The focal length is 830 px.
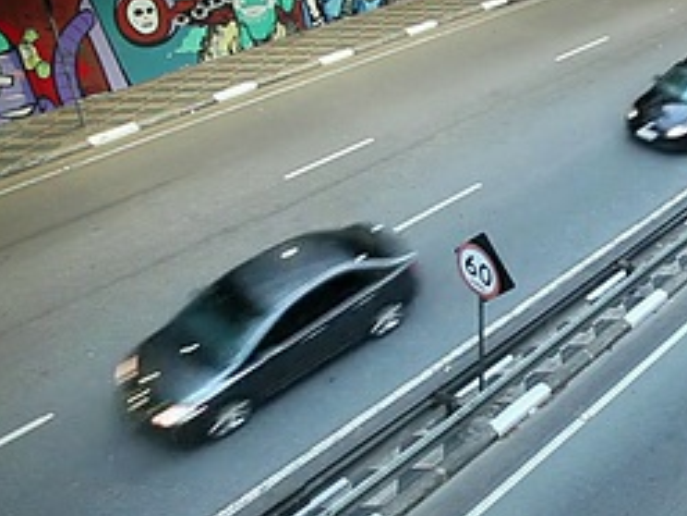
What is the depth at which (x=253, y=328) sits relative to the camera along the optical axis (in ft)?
34.5

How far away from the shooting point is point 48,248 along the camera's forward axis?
14580mm

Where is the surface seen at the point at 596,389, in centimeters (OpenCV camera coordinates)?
(327, 171, 1034)

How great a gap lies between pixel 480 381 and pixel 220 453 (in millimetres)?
3205

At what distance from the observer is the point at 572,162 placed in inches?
598

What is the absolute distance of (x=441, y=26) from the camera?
2182cm

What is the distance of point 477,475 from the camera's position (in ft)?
31.3

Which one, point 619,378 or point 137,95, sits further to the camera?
point 137,95

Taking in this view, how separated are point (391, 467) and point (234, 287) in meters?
3.22

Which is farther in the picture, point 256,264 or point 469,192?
point 469,192

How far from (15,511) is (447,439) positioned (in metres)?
4.77

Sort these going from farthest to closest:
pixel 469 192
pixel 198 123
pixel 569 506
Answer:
pixel 198 123, pixel 469 192, pixel 569 506

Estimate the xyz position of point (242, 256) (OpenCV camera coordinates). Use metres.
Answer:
(-1.46, -0.02, 13.66)

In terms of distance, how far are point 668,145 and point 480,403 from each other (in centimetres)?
770

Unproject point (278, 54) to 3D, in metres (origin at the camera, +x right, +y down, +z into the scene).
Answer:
(-1.41, -4.89, 20.90)

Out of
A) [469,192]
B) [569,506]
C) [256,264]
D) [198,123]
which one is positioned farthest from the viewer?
[198,123]

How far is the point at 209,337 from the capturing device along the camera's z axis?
10.7 m

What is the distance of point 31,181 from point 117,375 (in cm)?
666

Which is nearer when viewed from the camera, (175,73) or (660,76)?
(660,76)

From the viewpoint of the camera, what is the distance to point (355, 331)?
11.4 meters

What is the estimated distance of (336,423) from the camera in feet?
34.8

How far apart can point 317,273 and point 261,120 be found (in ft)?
25.1

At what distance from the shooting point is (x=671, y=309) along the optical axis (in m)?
11.5
